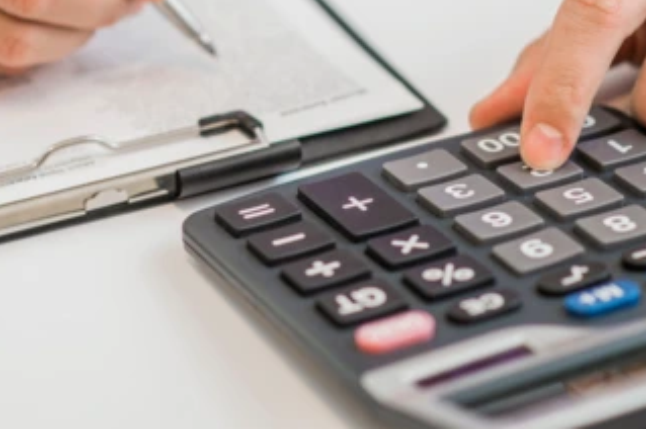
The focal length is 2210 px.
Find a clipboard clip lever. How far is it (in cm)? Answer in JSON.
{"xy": [84, 193], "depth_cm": 59.9}
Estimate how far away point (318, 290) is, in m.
0.537
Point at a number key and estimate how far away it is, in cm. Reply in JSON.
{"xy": [620, 227], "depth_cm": 55.3}
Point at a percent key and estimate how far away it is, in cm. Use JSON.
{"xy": [448, 278], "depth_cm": 53.6}
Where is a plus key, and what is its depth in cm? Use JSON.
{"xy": [355, 205], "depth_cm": 56.9}
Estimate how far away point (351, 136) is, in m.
0.638
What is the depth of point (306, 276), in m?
0.541
